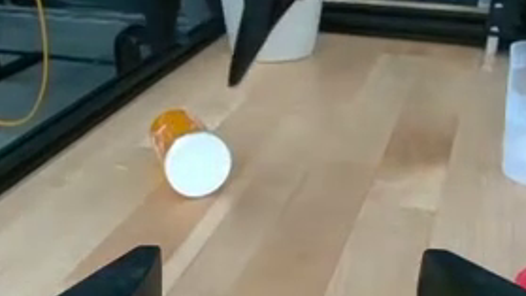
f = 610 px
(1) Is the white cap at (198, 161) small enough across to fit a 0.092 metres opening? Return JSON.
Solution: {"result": true}
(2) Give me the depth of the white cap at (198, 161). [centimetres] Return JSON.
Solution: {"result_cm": 40.7}
